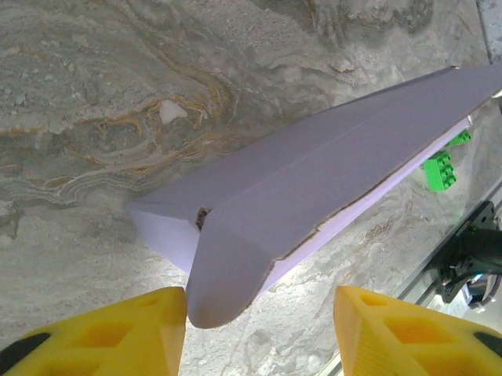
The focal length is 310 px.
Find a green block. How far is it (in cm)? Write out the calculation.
Pixel: (438, 168)
Edges: (427, 175), (452, 168)
Apparent size = sqrt((452 - 427)**2 + (175 - 168)**2) = 26 px
True size ~ 3.5 cm
Depth = focal length * true size / apparent size = 310 * 3.5 / 26 = 41.7 cm
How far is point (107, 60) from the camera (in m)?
0.219
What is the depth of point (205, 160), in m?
0.256
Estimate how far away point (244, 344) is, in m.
0.270
